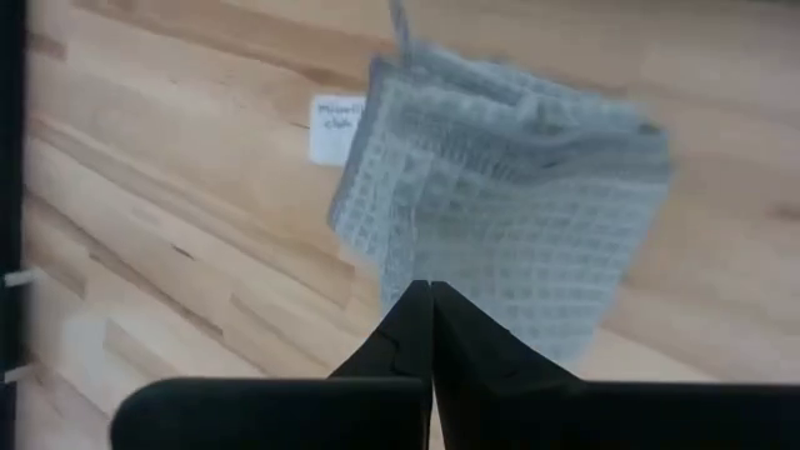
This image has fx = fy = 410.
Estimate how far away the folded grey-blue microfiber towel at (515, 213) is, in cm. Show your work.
Physical size ≈ 14.5 cm
Endpoints: (353, 140), (628, 264)
Size in the image = √((628 − 353)² + (264 − 140)²) = 302 px
Distance = focal length × physical size / size in the image = 410 × 14.5 / 302 = 19.7 cm
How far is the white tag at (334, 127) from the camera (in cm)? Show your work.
Physical size ≈ 4.0 cm
Endpoints: (330, 165), (338, 95)
Size in the image = √((338 − 330)² + (165 − 95)²) = 70 px
Distance = focal length × physical size / size in the image = 410 × 4.0 / 70 = 23.4 cm
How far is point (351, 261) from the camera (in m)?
0.238
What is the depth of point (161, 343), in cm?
33.4
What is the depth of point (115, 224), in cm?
34.1
